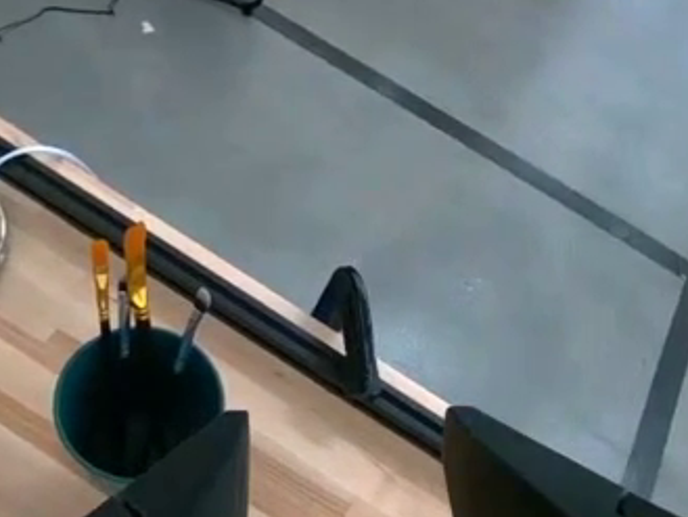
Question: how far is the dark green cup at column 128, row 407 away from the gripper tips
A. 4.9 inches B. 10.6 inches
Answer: B

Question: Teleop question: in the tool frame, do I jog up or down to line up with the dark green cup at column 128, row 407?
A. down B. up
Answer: A

